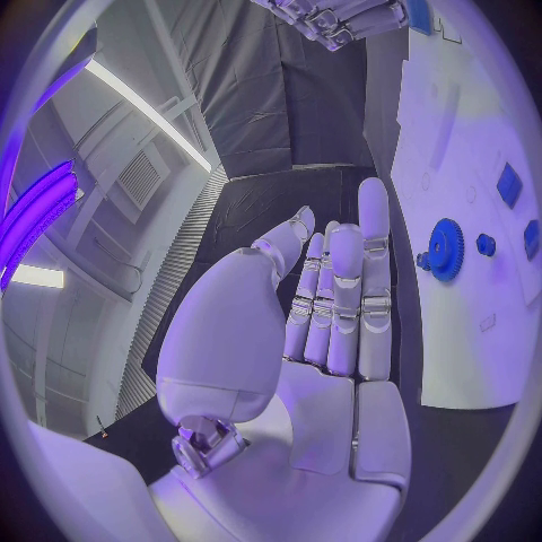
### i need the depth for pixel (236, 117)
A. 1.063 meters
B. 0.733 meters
A. 1.063 meters

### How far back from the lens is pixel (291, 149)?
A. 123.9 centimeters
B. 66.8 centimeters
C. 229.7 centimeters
A. 123.9 centimeters

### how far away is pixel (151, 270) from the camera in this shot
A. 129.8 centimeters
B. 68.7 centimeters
A. 129.8 centimeters

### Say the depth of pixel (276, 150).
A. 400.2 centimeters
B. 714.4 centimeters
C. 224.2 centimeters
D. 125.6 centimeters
D. 125.6 centimeters

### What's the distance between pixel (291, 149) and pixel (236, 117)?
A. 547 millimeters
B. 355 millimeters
A. 547 millimeters

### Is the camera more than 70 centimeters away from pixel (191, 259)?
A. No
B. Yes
B. Yes

